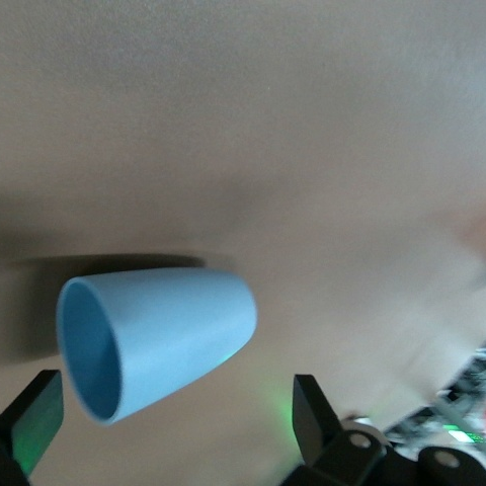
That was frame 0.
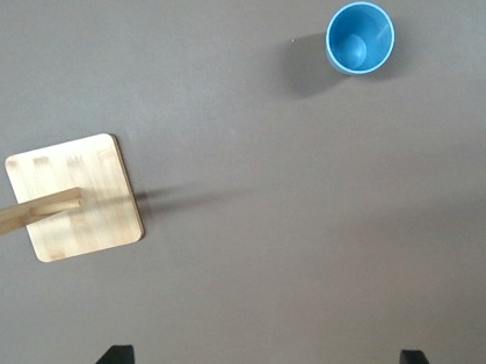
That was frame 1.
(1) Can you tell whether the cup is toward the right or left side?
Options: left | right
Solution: right
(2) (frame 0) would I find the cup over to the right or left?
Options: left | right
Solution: left
